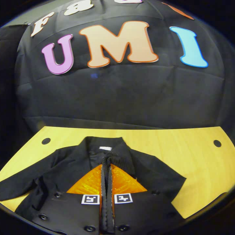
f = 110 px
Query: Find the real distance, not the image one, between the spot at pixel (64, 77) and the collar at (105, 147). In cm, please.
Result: 53.0
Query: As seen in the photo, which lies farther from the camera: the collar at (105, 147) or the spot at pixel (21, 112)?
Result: spot at pixel (21, 112)
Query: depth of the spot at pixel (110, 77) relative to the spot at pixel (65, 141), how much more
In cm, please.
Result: 10.5
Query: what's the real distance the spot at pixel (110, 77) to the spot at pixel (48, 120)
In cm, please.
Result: 61.1
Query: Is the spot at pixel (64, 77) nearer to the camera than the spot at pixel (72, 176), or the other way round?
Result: spot at pixel (72, 176)
